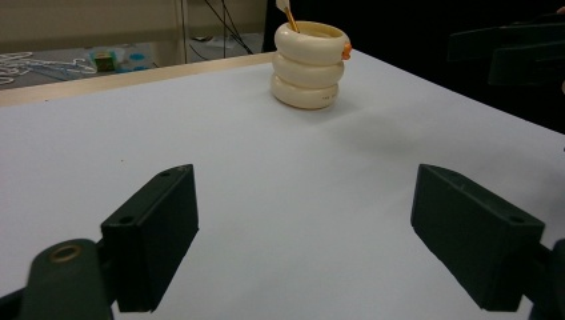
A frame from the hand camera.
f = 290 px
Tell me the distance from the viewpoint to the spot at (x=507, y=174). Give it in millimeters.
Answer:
About 358 millimeters from the camera.
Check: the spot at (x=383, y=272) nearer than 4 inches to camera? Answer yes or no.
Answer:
No
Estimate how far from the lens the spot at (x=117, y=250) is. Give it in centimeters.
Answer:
Approximately 6.6 centimeters.
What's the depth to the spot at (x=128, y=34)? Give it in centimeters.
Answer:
It's roughly 148.0 centimeters from the lens.
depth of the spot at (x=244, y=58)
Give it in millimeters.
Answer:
I'd estimate 596 millimeters.
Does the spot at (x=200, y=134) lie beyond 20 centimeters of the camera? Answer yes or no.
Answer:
Yes
